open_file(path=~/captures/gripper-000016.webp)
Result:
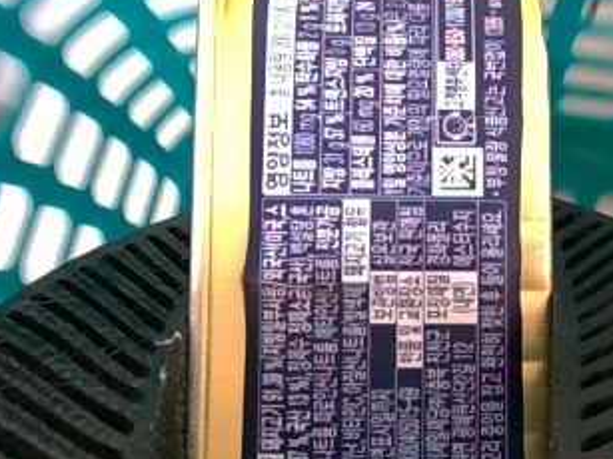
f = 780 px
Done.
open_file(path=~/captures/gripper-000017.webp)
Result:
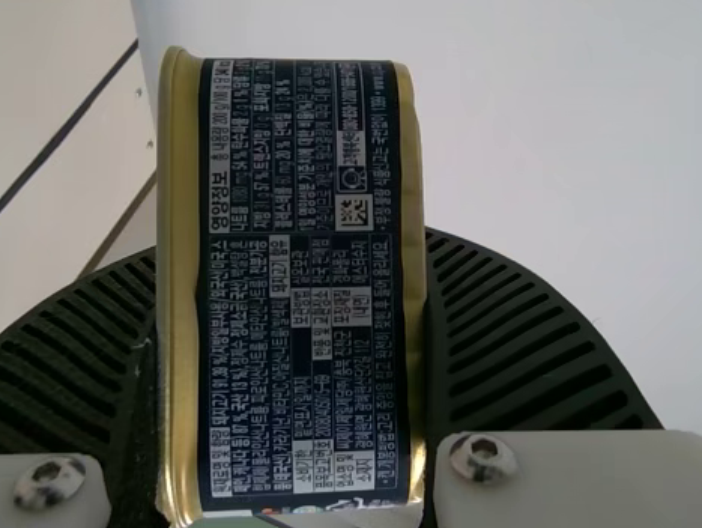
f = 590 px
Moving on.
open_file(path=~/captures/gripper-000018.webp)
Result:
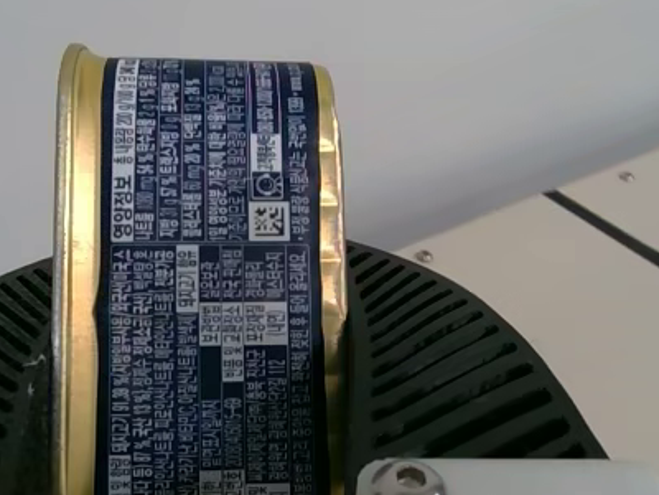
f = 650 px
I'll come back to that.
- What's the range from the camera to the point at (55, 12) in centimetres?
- It's roughly 36.0 centimeters from the lens.
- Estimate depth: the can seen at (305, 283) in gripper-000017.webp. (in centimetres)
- Roughly 10.2 centimeters from the viewpoint.
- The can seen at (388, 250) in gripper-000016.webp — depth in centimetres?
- I'd say 10.5 centimeters.
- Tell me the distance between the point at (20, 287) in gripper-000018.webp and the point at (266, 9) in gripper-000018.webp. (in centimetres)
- ~35.7 centimeters
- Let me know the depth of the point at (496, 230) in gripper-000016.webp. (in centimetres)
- Maybe 10.4 centimeters.
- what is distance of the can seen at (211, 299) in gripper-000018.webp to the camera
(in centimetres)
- Approximately 10.1 centimeters.
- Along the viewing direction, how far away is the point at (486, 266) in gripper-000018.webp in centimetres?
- It's 53.7 centimeters away.
